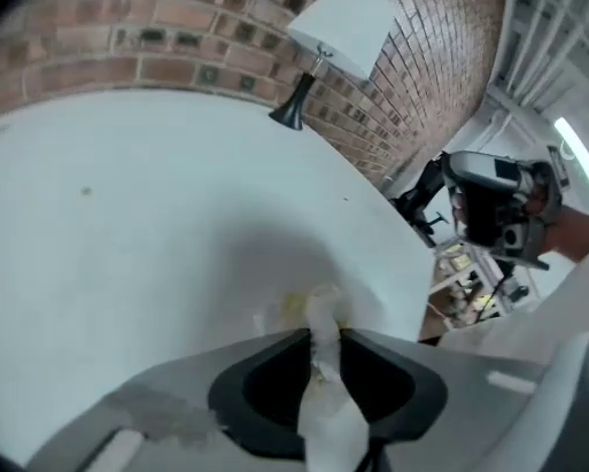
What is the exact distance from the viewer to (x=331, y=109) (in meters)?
0.584

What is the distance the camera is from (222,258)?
4.83 inches

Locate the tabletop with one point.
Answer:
(119, 230)

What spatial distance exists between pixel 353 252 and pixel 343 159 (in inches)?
13.06

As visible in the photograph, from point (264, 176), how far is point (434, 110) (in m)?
1.668

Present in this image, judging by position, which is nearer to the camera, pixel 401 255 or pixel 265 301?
pixel 265 301

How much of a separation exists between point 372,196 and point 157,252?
369 mm

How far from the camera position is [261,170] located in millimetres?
217

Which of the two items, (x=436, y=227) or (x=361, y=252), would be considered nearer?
(x=361, y=252)

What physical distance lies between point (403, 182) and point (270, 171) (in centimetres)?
279.3

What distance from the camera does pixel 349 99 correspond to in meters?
0.575

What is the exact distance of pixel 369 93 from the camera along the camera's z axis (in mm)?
584

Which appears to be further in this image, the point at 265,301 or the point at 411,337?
the point at 411,337

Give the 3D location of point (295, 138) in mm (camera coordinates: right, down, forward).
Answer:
(-2, -219, 363)

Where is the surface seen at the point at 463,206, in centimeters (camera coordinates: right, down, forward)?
(18.3, -3.5, 13.7)

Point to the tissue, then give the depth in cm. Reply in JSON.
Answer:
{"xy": [318, 314], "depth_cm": 10.6}

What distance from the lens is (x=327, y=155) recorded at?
1.252ft

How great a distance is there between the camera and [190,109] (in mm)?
252

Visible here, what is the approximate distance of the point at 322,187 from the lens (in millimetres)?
261
